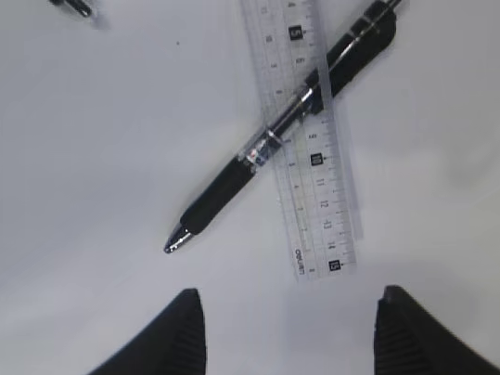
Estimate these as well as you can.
Sweeping a sheet leftward across the whole view, which ends up covered last: the pen at [370, 34] or the ruler at [284, 28]?
=> the ruler
Picture this frame reflected across its vertical center line. On which side of the ruler at [284, 28], right or left, does the pen at [370, 34] land?
=> left
